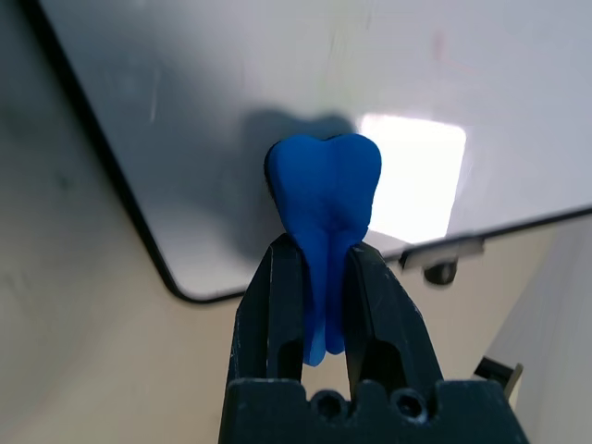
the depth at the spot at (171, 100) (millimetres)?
Roughly 106 mm.

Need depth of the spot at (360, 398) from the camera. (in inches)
It's roughly 2.4 in from the lens.

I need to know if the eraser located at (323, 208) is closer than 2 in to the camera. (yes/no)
No.

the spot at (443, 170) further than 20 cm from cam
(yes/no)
No.

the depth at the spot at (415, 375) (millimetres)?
71 mm from the camera.

